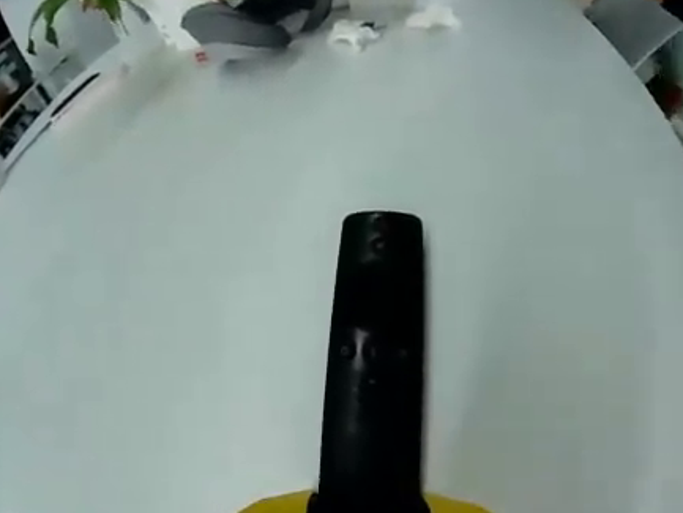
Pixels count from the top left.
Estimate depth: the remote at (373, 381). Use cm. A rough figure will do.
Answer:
11 cm
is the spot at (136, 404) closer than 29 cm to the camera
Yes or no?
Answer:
yes
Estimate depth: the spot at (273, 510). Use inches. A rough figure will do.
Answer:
3 in
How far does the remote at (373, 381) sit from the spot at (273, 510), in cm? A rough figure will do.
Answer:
6 cm
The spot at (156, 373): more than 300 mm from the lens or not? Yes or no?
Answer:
no
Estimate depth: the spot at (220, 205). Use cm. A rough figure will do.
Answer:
19 cm
